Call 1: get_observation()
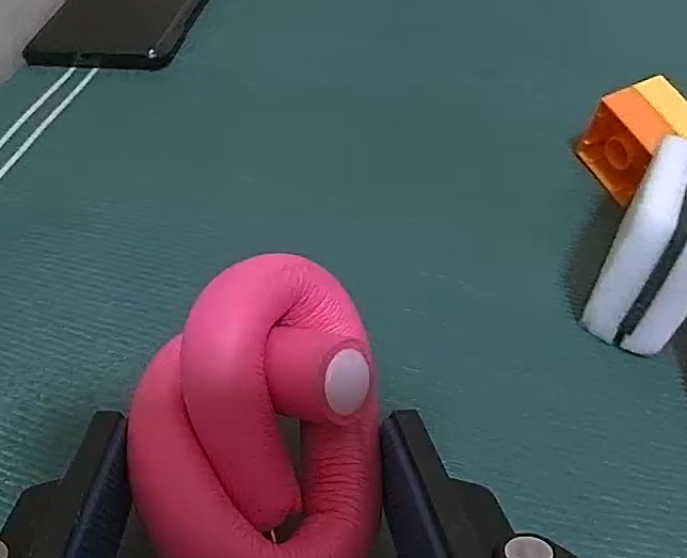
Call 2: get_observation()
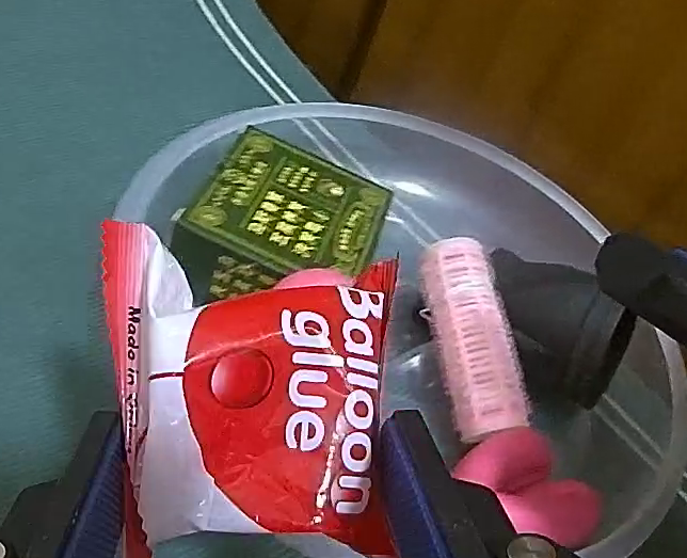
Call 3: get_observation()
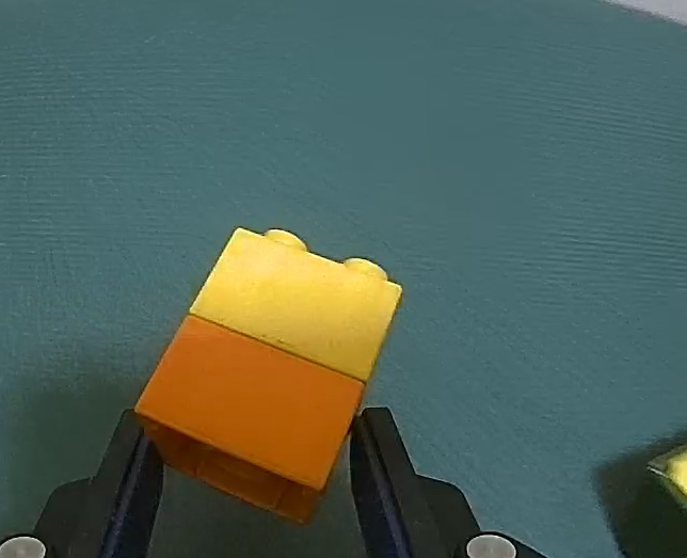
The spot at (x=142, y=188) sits 18.9cm from the camera.
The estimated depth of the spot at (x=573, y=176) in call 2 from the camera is 31.3cm.
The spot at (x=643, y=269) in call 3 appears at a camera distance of 20.5cm.
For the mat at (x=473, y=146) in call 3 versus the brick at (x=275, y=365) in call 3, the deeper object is the mat.
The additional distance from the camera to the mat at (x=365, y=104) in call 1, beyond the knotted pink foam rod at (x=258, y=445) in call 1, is 15.0cm.
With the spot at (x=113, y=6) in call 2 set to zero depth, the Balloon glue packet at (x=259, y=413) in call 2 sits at -20.4cm.
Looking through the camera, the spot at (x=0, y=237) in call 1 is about 19.4cm away.
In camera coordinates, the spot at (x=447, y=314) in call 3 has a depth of 18.4cm.
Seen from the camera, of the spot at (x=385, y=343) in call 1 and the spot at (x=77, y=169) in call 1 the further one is the spot at (x=77, y=169) in call 1.
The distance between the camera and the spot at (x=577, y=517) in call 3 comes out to 15.9cm.
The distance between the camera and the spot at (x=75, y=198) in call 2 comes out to 24.9cm.
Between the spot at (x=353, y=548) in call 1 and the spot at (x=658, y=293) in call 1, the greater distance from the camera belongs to the spot at (x=658, y=293) in call 1.
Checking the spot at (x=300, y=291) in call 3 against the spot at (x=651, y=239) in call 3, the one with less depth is the spot at (x=300, y=291) in call 3.
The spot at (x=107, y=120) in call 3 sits 20.0cm from the camera.
